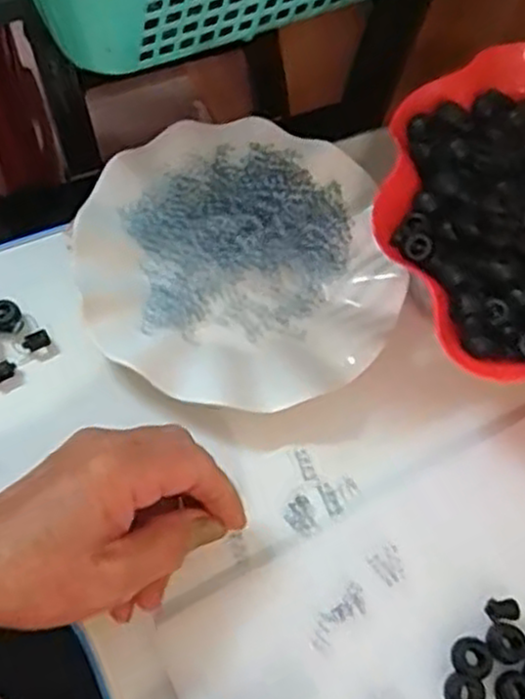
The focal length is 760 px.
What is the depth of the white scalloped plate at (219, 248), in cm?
43.3
